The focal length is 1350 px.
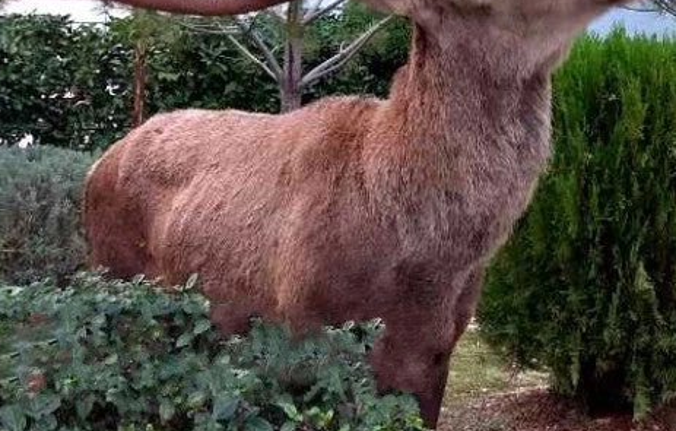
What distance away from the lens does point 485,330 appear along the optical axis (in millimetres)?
7152

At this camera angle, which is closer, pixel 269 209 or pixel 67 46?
pixel 269 209

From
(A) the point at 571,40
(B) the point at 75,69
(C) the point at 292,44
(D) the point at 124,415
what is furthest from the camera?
(B) the point at 75,69

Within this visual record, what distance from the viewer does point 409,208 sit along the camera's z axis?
3.74 meters

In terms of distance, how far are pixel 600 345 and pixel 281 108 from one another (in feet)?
18.8

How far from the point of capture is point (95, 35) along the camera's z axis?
12340 mm

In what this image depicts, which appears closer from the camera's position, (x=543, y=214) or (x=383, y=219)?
(x=383, y=219)

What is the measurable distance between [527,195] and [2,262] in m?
4.61

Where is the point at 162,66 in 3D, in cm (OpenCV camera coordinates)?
(-159, -136, 1241)

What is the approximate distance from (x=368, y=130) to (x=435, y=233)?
1.62 ft

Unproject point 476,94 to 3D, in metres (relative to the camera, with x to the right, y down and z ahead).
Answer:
(0.39, -0.34, 3.75)

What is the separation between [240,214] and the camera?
4326mm

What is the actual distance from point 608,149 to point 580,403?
56.6 inches

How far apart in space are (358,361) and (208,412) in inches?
16.8

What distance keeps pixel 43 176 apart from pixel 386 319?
5.15 meters

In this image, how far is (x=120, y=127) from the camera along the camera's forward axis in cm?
1253

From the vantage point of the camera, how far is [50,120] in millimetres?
12465

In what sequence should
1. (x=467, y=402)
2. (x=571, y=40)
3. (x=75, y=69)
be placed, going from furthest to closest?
(x=75, y=69) → (x=467, y=402) → (x=571, y=40)

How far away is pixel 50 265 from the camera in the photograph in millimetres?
8380

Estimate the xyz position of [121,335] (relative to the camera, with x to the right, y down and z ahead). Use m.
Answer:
(-0.47, 0.26, 3.00)

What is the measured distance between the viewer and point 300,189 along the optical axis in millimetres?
4126

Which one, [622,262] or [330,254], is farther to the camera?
[622,262]

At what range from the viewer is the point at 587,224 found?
21.7 ft
